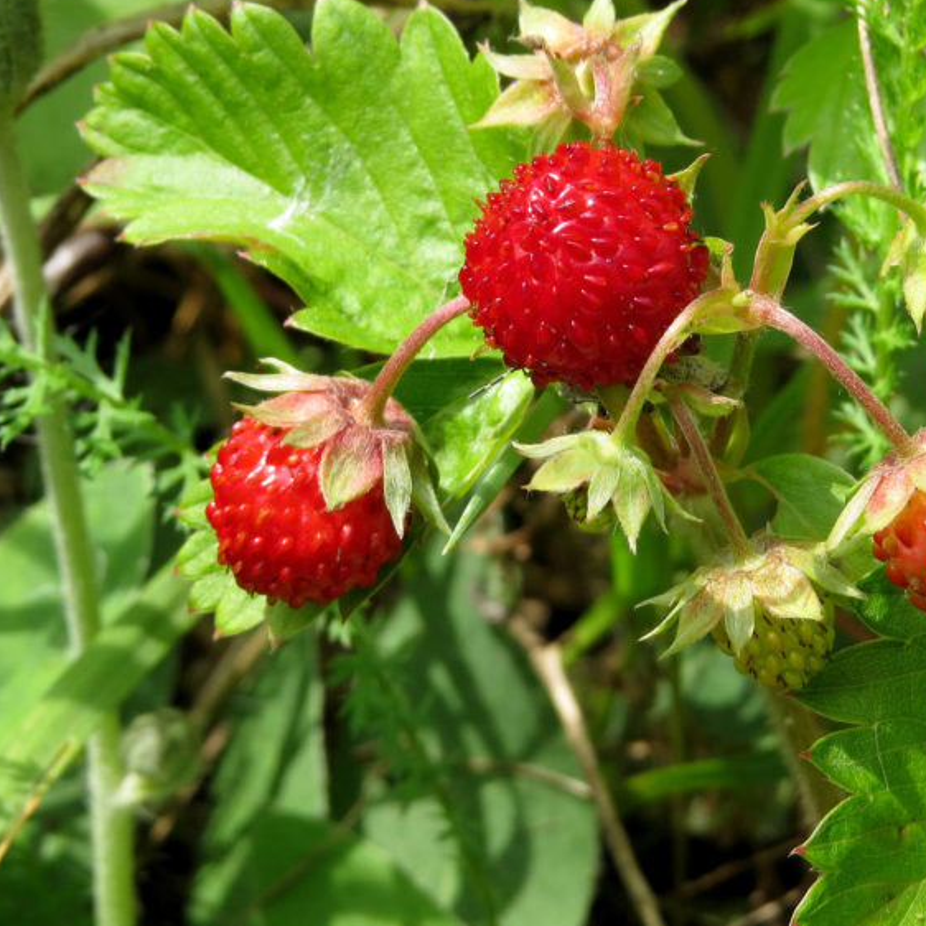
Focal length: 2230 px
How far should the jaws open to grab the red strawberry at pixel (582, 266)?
Probably around 1.3 centimeters.

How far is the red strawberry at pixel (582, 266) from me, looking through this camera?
Close to 11.6 centimeters.

